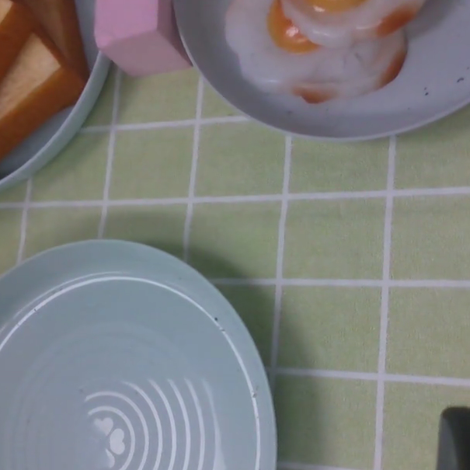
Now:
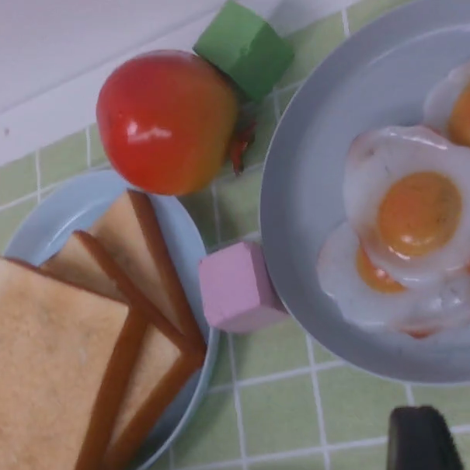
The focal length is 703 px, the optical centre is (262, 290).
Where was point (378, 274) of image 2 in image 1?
[288, 33]
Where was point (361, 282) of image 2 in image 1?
[268, 38]
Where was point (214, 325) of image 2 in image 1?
[102, 50]
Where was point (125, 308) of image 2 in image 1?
[9, 3]
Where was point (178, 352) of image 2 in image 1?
[56, 65]
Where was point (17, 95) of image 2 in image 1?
out of view
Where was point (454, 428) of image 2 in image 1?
[321, 194]
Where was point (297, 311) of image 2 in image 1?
[195, 49]
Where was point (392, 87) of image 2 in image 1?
out of view
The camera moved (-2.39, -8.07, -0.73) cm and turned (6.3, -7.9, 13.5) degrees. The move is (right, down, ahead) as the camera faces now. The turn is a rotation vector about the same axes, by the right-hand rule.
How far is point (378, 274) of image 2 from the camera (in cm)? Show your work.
In image 1: (288, 33)
Lens distortion: small
Without the rotation = (288, 33) rotated by (-6.3, 7.9, -13.5) degrees = (332, 105)
Disparity in y = 105 - 274 = -169 px
Pixels from centre = 105 - 290 = -185 px
Depth = (focal length * move down - pixels from centre * move ahead) / disparity = (703 * (-8.07) - (-185) * (-0.73)) / (-169) = (-5673.21 - 135.05) / (-169) = -5808.26 / (-169) = 34.4 cm
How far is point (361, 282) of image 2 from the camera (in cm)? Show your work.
In image 1: (268, 38)
Lens distortion: small
Without the rotation = (268, 38) rotated by (-6.3, 7.9, -13.5) degrees = (314, 115)
Disparity in y = 115 - 282 = -167 px
Pixels from centre = 115 - 290 = -175 px
Depth = (focal length * move down - pixels from centre * move ahead) / disparity = (703 * (-8.07) - (-175) * (-0.73)) / (-167) = (-5673.21 - 127.75) / (-167) = -5800.96 / (-167) = 34.7 cm
